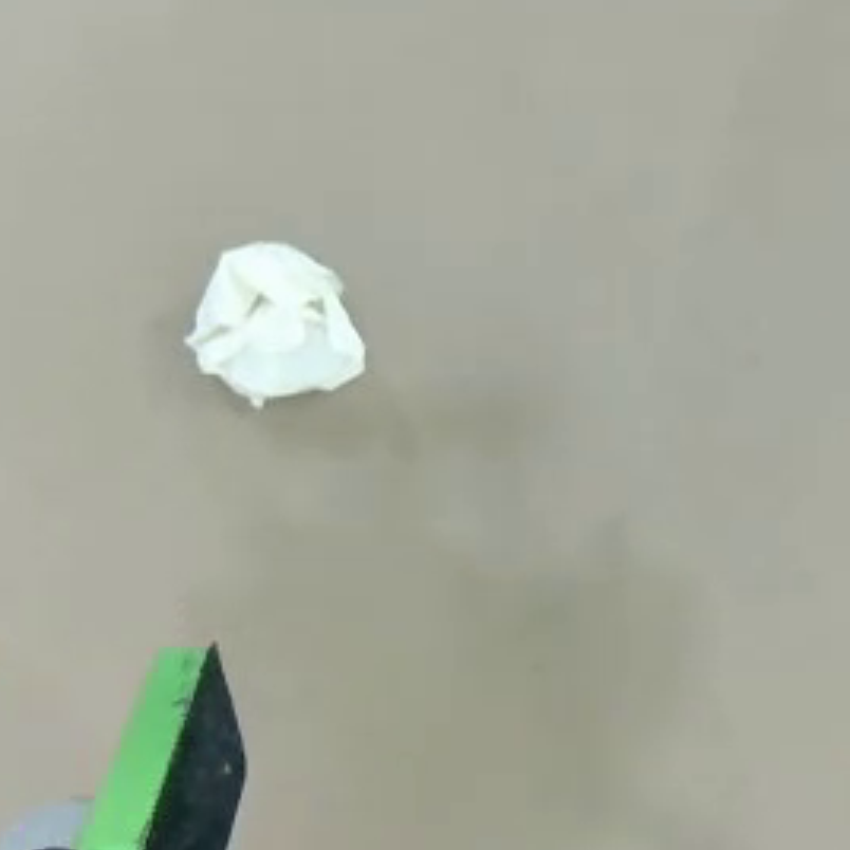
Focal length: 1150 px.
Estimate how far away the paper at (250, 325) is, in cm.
36.9
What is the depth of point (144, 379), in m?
0.362
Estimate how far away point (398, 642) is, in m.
0.361
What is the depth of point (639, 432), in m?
0.383
